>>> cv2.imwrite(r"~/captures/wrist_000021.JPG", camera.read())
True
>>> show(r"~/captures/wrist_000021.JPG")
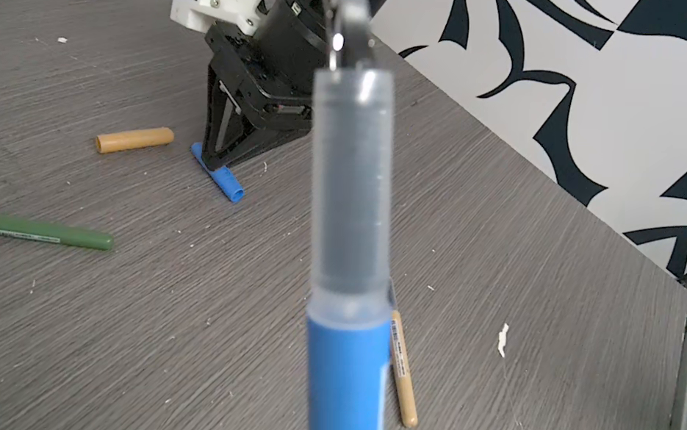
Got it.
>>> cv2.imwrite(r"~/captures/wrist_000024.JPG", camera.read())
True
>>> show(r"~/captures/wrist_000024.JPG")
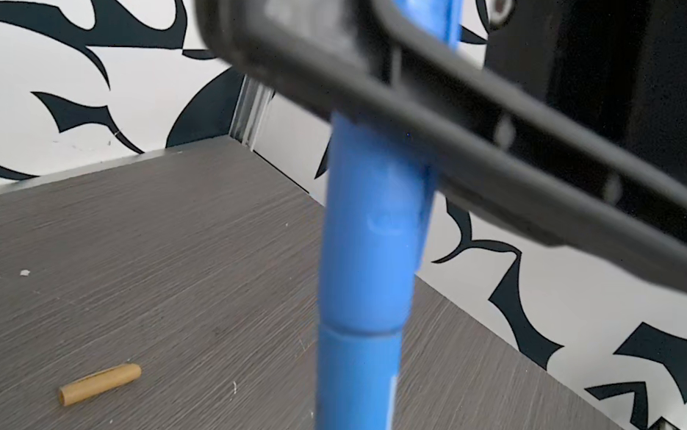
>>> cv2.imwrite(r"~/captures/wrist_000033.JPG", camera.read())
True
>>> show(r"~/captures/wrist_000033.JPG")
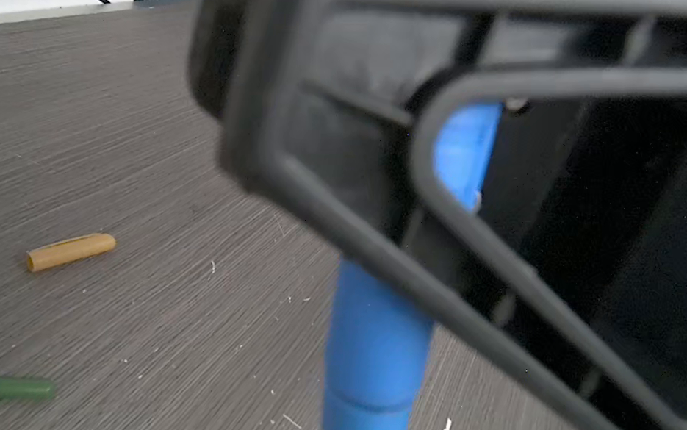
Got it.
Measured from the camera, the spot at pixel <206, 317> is 38.5cm away.
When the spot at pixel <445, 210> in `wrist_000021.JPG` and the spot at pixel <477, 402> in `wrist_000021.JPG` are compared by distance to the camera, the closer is the spot at pixel <477, 402> in `wrist_000021.JPG`.
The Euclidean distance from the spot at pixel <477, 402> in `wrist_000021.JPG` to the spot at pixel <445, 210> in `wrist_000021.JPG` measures 19.1cm.
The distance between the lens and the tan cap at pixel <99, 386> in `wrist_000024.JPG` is 37.2cm.
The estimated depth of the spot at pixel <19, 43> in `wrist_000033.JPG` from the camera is 46.7cm.
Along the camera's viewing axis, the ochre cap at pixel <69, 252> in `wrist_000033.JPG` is 34.9cm out.
